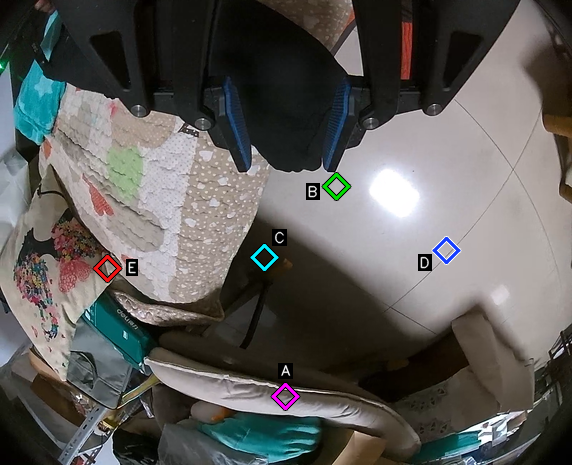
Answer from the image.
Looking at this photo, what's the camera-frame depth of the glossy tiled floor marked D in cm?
50.8 centimeters
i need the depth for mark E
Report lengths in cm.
32.2 centimeters
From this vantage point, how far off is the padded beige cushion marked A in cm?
29.0 centimeters
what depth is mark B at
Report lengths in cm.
53.3 centimeters
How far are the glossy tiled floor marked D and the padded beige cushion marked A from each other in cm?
55.5 centimeters
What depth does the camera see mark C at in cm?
69.9 centimeters
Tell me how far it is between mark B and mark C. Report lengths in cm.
32.7 centimeters
